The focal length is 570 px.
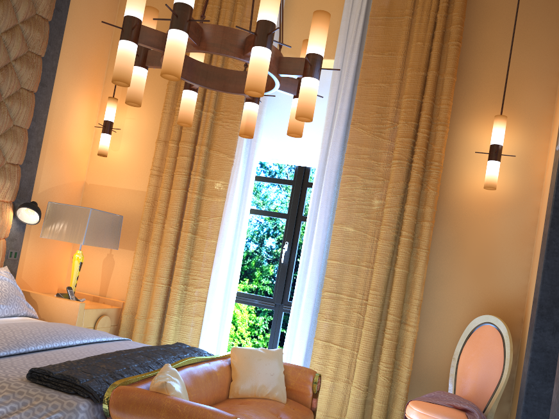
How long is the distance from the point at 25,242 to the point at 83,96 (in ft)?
4.68

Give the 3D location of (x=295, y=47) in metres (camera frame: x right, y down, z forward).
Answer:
(0.14, -1.38, 4.91)

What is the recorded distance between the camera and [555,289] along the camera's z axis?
3.33 m

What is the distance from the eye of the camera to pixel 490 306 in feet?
13.7

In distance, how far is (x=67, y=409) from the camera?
2.32 metres

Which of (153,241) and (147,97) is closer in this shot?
(153,241)

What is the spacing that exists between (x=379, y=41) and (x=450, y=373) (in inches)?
102

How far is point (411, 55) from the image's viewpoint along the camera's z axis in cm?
441

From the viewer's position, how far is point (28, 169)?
14.9 ft

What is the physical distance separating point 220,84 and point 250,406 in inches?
72.2

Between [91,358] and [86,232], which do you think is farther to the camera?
[86,232]

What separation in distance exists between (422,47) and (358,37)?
1.79 feet

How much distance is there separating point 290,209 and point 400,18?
1.77 m

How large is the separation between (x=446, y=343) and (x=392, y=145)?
155 centimetres

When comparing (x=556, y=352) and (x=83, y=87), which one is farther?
(x=83, y=87)

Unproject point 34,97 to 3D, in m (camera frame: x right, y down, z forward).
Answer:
(-1.94, -0.89, 4.53)

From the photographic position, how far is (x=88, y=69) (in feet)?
17.0

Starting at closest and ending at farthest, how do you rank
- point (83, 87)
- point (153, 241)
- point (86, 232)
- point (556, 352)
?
point (556, 352) → point (86, 232) → point (153, 241) → point (83, 87)

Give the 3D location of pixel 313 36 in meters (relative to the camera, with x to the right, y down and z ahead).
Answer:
(0.16, -0.83, 2.78)

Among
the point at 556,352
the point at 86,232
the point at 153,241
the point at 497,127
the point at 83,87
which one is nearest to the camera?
the point at 556,352

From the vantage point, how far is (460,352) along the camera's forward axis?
4.07 meters

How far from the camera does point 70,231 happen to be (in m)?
4.48

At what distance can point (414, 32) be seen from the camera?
444 cm
